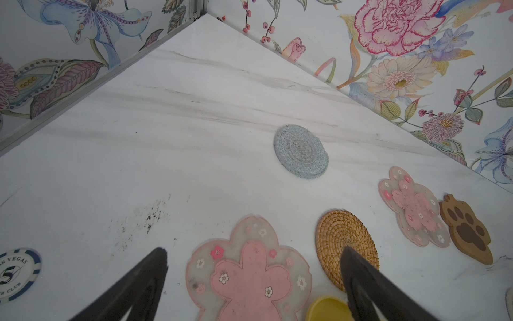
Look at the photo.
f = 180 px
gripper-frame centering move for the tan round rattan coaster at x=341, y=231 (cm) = 14 right, 14 down
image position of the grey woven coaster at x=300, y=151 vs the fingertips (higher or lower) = higher
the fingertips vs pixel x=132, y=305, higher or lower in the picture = higher
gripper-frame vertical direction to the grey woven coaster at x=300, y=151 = down
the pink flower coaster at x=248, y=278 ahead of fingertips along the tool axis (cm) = 7
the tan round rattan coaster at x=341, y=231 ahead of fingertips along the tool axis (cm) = 14
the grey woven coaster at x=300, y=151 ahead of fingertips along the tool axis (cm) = 24
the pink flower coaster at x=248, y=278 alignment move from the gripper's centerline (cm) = 0 left, 13 down
